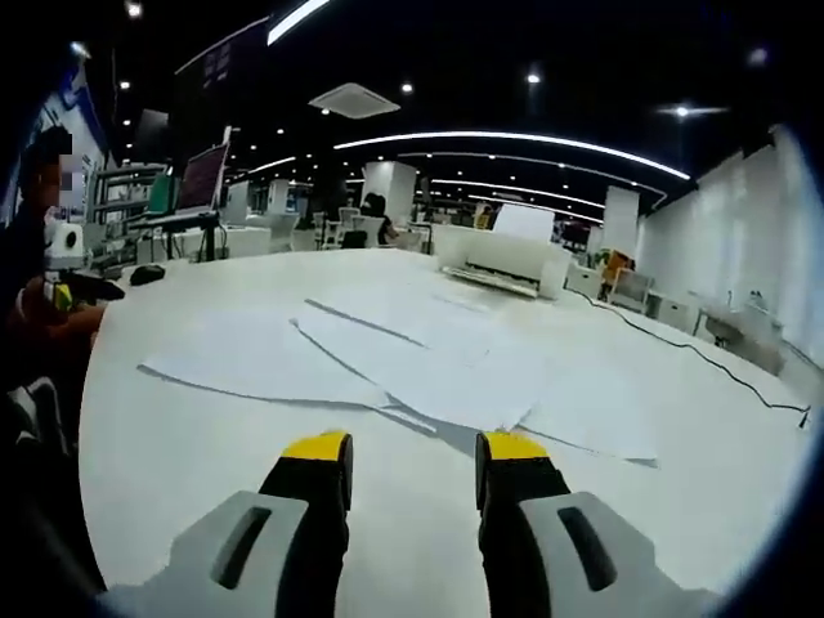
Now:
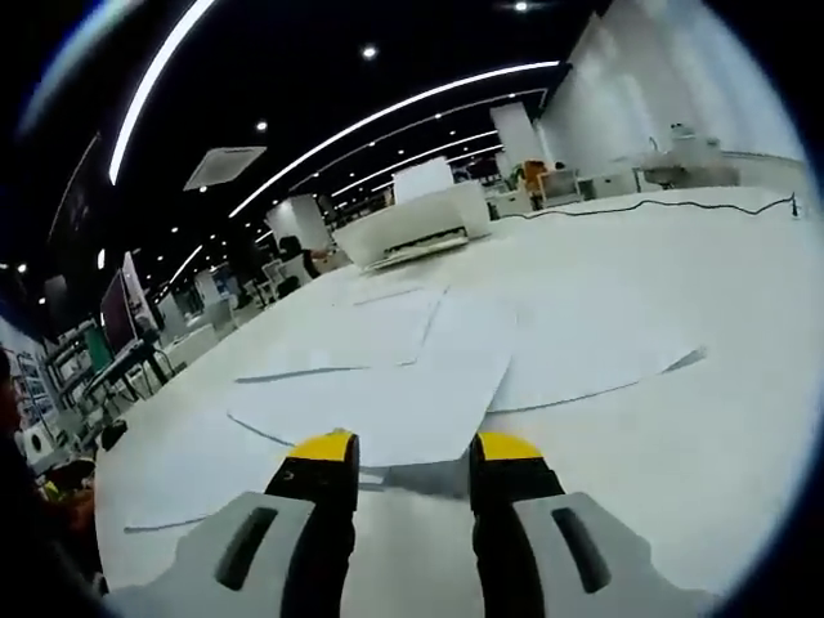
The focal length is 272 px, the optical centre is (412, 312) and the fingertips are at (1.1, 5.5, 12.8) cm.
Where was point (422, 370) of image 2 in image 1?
[473, 374]
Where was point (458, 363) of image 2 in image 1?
[502, 385]
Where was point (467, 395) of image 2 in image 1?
[499, 407]
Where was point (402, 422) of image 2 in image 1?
[450, 400]
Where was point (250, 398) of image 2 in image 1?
[316, 320]
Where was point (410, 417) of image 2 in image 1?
[457, 400]
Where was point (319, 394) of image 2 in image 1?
[387, 350]
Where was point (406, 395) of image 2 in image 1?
[458, 385]
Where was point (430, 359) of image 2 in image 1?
[481, 370]
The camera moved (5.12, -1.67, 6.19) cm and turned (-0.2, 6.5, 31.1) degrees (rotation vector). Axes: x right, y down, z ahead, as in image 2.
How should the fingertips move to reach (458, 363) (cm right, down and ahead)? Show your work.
In image 1: (502, 385)
Lens distortion: too large to triangulate
Depth by eye ≈ 19.6 cm
Right of the camera ≈ 3.4 cm
Down from the camera ≈ 3.8 cm
From the fingertips = (right, down, depth) − fingertips = (3.4, 3.8, 19.6) − (1.1, 5.5, 12.8) = (2.3, -1.7, 6.8) cm
Between the fingers? no
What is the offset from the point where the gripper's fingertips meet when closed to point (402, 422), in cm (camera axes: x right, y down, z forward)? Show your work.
In image 1: (450, 400)
Lens distortion: too large to triangulate
Depth by eye ≈ 15.7 cm
Right of the camera ≈ -0.6 cm
Down from the camera ≈ 6.8 cm
From the fingertips = (right, down, depth) − fingertips = (-0.6, 6.8, 15.7) − (1.1, 5.5, 12.8) = (-1.7, 1.3, 2.9) cm
Between the fingers? no
